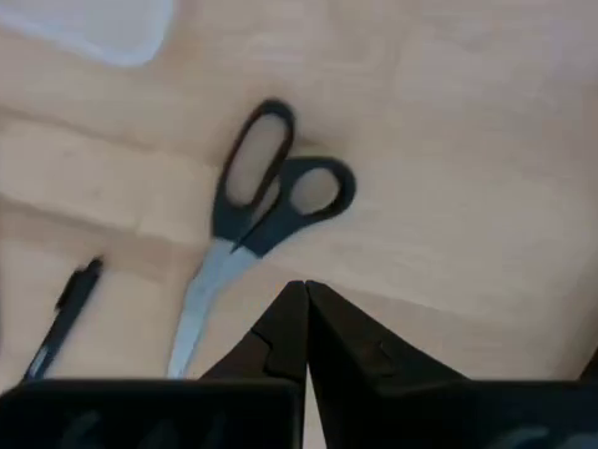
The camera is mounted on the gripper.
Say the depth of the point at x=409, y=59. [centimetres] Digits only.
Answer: 20.9
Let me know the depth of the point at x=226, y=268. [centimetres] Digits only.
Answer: 22.7
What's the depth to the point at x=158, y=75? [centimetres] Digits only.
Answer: 19.4
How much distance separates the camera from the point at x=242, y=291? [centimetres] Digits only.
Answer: 23.2
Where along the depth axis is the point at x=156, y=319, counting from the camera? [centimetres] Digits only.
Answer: 22.9
